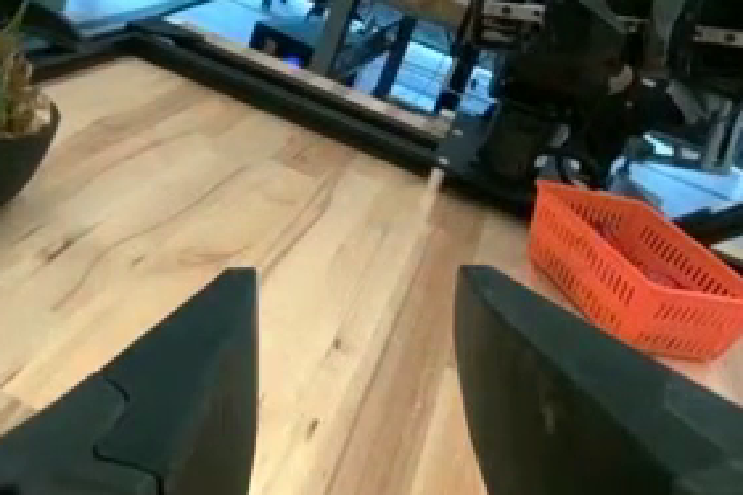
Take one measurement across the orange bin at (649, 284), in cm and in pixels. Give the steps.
Physical size ≈ 15.9 cm
Opposite edges: (537, 199), (729, 345)
Size in pixels = √((729 - 537)² + (345 - 199)²) = 241 px
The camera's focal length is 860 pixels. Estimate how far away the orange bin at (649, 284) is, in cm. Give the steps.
Distance from the camera = focal length · physical size / size in pixels = 860 · 15.9 / 241 = 56.7 cm
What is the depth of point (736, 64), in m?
0.554
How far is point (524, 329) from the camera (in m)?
0.086
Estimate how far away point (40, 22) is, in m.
0.707
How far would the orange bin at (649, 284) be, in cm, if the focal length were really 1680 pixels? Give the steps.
Distance from the camera = focal length · physical size / size in pixels = 1680 · 15.9 / 241 = 110.8 cm
